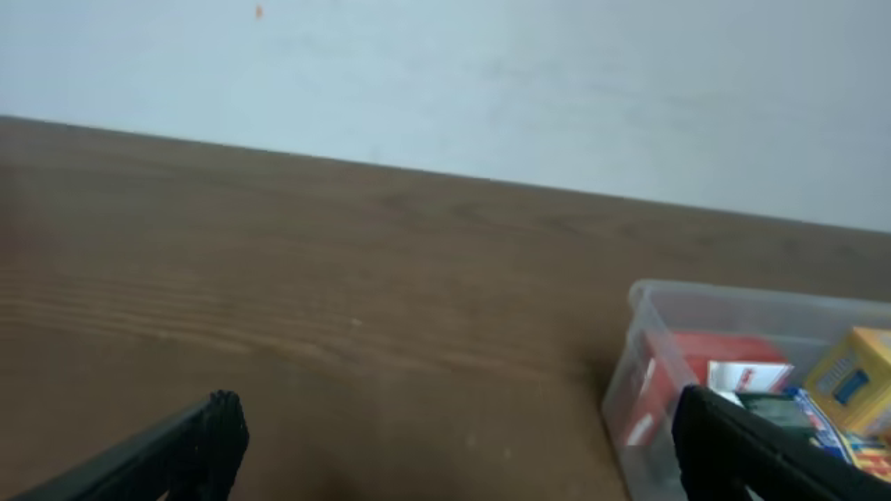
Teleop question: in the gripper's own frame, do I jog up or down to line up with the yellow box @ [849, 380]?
down

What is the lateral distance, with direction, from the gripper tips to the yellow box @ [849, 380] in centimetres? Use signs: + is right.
+25.3

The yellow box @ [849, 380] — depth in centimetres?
28.2

